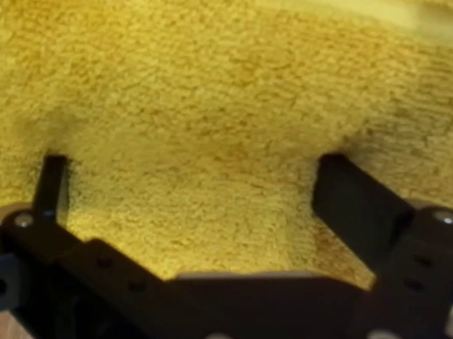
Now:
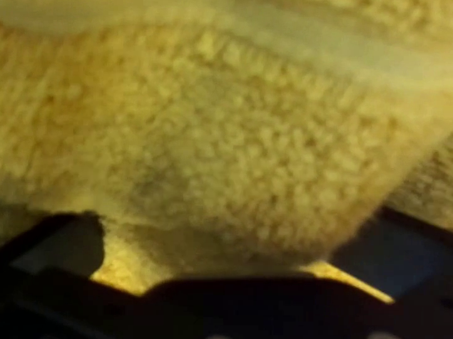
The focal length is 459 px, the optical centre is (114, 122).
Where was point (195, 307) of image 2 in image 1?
on the gripper
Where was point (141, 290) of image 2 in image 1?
on the gripper
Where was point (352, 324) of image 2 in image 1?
on the gripper
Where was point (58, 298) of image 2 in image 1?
on the gripper
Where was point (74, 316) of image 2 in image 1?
on the gripper
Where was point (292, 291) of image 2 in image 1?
on the gripper
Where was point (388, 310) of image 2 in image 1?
on the gripper
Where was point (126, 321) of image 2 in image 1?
on the gripper
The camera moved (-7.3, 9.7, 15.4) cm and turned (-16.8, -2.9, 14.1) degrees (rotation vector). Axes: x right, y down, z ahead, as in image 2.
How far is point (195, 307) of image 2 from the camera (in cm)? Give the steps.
In image 1: it moves with the camera, so can't triangulate
Estimated depth ≈ 7.5 cm
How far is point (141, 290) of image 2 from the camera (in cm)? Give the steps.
In image 1: it moves with the camera, so can't triangulate
Estimated depth ≈ 8.3 cm
